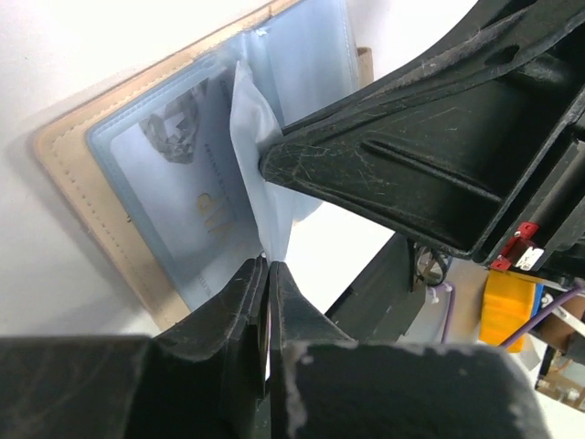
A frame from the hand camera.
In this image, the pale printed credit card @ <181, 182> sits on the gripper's left.
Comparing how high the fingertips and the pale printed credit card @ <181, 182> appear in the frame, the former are lower.
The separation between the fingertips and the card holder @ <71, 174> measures 7.3 centimeters.
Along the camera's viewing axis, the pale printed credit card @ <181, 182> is 14.5 centimeters out.
